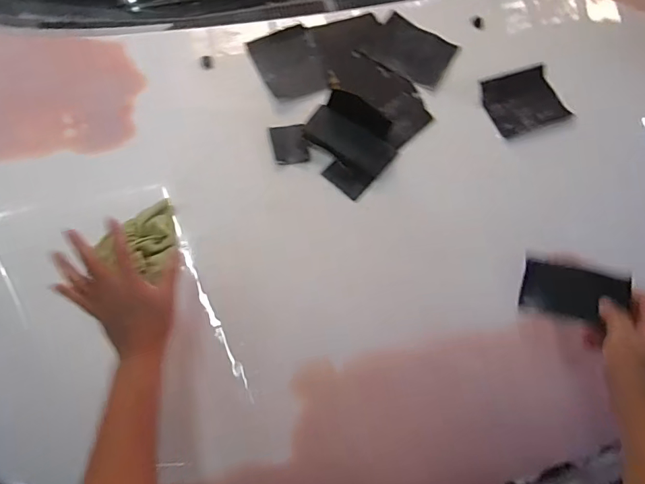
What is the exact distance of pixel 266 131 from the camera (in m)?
0.720

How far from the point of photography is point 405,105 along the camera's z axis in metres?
0.767

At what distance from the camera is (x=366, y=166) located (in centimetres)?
71.1

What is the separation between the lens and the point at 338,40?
79.8 cm

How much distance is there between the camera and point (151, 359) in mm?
513

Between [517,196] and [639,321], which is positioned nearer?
[639,321]

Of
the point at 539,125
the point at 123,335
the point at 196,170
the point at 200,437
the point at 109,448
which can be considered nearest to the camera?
the point at 109,448

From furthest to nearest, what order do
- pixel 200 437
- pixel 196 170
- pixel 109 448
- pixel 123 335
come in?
pixel 196 170
pixel 200 437
pixel 123 335
pixel 109 448

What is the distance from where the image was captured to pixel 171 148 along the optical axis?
27.78 inches

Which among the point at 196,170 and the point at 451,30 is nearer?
the point at 196,170

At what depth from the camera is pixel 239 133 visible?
28.30 inches

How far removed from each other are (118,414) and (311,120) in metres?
0.491

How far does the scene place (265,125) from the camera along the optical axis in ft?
2.370

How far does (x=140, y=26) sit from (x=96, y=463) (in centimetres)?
70.2

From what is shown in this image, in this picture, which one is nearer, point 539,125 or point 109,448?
point 109,448

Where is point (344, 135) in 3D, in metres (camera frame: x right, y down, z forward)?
(0.033, -0.167, 0.716)

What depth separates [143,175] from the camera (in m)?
0.694

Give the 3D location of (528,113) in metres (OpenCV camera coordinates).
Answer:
(0.348, -0.219, 0.799)

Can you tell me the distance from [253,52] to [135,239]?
39.4cm

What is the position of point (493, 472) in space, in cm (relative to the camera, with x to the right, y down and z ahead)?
(23.3, 31.7, 66.5)

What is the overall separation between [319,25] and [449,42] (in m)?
0.238

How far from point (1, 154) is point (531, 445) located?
89.7 centimetres

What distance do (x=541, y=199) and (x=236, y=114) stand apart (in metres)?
0.502
